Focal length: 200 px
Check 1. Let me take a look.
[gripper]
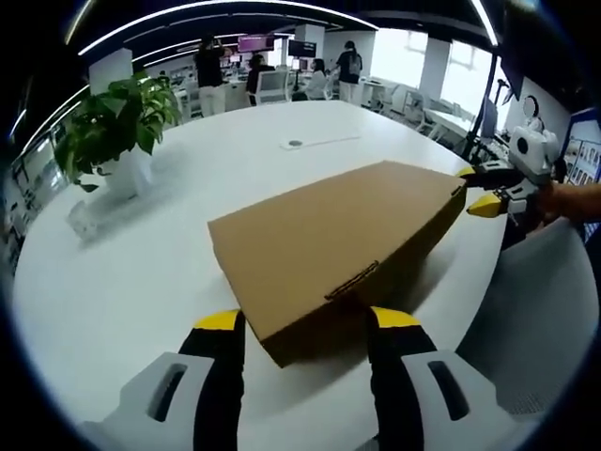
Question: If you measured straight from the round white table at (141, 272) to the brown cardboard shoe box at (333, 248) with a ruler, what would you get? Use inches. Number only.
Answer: 12.4

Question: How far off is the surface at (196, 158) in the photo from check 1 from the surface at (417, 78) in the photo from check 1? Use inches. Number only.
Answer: 221.9

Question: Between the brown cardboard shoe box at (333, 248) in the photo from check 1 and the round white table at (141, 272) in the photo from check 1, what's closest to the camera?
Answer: brown cardboard shoe box

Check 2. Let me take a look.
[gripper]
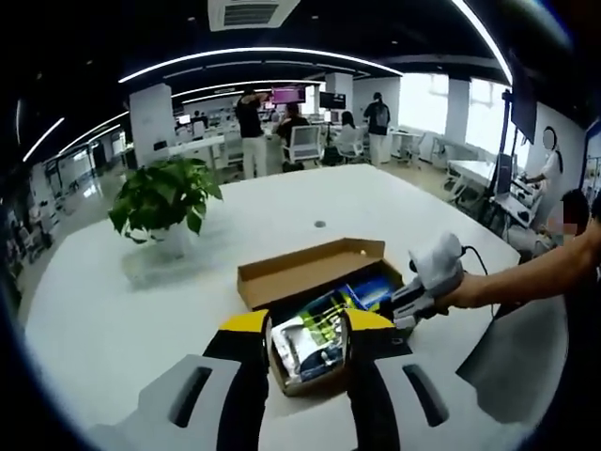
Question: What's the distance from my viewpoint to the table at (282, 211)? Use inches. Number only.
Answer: 30.1

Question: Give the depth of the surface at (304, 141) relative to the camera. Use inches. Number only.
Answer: 108.8

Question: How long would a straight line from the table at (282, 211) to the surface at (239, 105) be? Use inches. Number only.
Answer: 88.4

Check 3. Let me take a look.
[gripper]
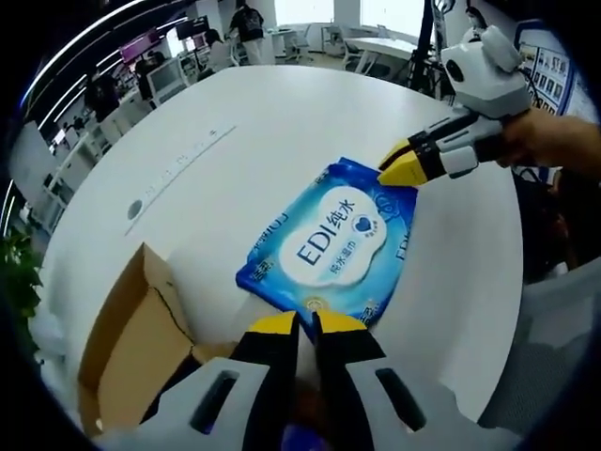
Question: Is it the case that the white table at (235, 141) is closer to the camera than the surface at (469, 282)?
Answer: No

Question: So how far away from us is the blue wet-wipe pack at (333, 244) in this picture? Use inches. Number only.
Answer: 6.6

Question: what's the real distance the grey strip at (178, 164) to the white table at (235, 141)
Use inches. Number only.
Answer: 4.6

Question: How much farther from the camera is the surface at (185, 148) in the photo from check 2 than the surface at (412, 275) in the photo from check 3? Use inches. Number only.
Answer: 91.5

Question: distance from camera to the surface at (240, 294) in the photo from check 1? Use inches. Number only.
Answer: 4.1

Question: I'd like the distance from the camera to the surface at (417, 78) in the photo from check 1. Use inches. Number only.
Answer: 138.4

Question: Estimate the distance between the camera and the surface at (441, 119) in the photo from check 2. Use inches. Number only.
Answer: 151.8

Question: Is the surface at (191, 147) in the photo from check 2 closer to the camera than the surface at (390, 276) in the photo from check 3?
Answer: No

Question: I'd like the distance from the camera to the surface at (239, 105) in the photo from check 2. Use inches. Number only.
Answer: 86.8

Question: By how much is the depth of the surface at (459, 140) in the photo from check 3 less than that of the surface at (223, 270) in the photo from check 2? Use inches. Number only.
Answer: 15.0

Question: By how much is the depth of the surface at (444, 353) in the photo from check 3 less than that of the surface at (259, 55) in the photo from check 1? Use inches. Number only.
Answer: 77.8

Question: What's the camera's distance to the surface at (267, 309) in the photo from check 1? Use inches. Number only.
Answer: 3.8

